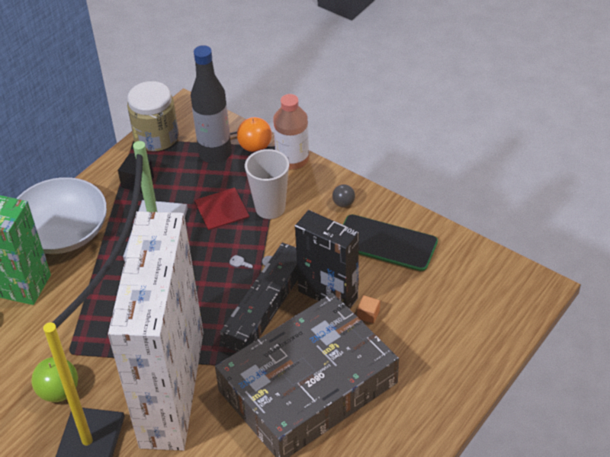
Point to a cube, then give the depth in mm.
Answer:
[368,309], 1720 mm

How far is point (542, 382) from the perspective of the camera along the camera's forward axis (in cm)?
265.5

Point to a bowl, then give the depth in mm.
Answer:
(65, 212), 1910 mm

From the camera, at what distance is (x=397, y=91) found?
132.91 inches

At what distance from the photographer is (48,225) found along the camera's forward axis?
1893 mm

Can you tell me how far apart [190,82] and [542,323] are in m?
1.95

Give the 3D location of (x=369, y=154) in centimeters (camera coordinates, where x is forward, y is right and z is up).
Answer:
(319.4, 18.5, 21.2)

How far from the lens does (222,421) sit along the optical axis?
63.99 inches

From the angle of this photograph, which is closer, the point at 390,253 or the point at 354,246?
the point at 354,246

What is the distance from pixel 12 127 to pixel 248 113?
49.32 inches

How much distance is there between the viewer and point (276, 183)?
71.55 inches

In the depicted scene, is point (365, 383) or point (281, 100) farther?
point (281, 100)

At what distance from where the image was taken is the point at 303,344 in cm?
163.3

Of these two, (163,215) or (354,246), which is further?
(354,246)

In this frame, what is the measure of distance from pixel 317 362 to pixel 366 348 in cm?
7.5

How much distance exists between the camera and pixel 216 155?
1.97 metres

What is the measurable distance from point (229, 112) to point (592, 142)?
1.48m

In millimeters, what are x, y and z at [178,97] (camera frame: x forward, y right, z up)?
(2109, -241, 248)

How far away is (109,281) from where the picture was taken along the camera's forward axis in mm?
1807
